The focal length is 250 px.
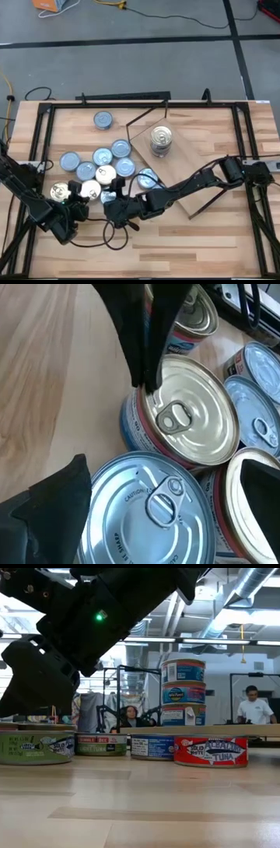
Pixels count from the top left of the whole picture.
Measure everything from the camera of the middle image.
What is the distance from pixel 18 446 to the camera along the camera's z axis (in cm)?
15.0

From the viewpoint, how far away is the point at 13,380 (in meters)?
0.166

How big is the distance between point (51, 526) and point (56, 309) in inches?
7.56

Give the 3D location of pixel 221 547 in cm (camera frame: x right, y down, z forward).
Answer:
(5.4, 8.1, 16.3)

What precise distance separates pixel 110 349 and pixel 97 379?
0.037 metres

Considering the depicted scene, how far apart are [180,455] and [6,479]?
0.330ft

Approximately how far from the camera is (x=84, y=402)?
0.186 m

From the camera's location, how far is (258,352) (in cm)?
29.6

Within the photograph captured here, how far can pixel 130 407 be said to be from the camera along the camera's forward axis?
0.173 metres

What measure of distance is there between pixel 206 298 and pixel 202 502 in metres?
0.205

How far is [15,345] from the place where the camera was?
0.178 metres

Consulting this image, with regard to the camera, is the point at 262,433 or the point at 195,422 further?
the point at 262,433

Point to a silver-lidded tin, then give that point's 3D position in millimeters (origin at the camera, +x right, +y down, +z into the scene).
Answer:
(156,505), at (10, 47, 143)

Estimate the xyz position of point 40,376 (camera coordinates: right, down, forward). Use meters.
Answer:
(-0.069, -0.033, 0.178)

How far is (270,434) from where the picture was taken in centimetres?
23.6

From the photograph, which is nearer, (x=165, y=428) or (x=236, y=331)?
(x=165, y=428)

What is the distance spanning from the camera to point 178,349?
240mm

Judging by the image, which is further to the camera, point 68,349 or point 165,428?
point 68,349
